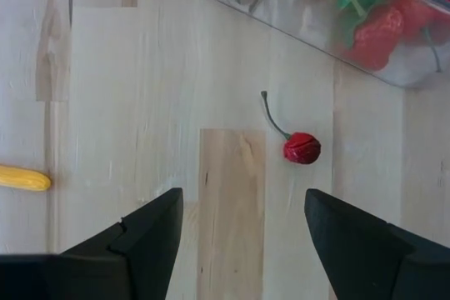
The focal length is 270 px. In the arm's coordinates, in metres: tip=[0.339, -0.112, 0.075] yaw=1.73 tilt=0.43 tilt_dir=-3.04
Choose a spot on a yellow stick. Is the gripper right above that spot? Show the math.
Yellow stick: at (2, 174)
Where the gripper would land: (233, 190)
Error right in the picture ≈ -0.148 m
Error up in the picture ≈ 0.011 m
Picture right, in the arm's axes = (cos(yaw), sin(yaw)) = (cos(1.73), sin(1.73)) = (-0.159, 0.987)
Picture up, in the arm's axes = (-sin(yaw), cos(yaw)) = (-0.987, -0.159)
Move = error right · picture right + error up · picture up = -0.148 · (-0.159, 0.987) + 0.011 · (-0.987, -0.159) = (0.013, -0.148) m
New position = tip + move = (0.339, -0.112) + (0.013, -0.148) = (0.352, -0.260) m
Distance to move = √(0.013² + (-0.148)²) = 0.149 m
Lined up (within 0.02 m)? 0.149 ≥ 0.02, so no
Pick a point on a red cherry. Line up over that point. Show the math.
Red cherry: at (302, 149)
Where the gripper would land: (233, 190)
Error right in the picture ≈ 0.039 m
Error up in the picture ≈ 0.025 m
Picture right, in the arm's axes = (cos(yaw), sin(yaw)) = (cos(1.73), sin(1.73)) = (-0.159, 0.987)
Picture up, in the arm's axes = (-sin(yaw), cos(yaw)) = (-0.987, -0.159)
Move = error right · picture right + error up · picture up = 0.039 · (-0.159, 0.987) + 0.025 · (-0.987, -0.159) = (-0.031, 0.035) m
New position = tip + move = (0.339, -0.112) + (-0.031, 0.035) = (0.308, -0.077) m
Distance to move = √((-0.031)² + 0.035²) = 0.047 m
Lined up to begin with (within 0.02 m)? 0.047 ≥ 0.02, so no
